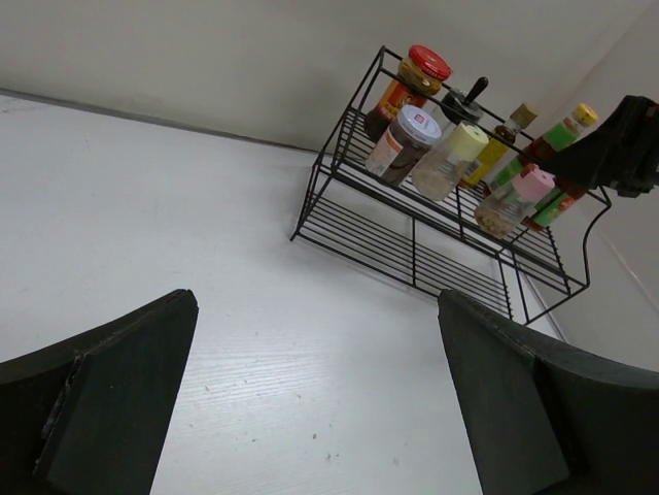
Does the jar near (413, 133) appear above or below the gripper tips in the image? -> The jar near (413, 133) appears above the gripper tips in the image.
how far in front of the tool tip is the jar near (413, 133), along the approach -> Around 13.2 inches forward.
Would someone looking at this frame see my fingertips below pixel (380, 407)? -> No.
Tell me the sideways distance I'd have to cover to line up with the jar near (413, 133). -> Something like 4.1 inches right.
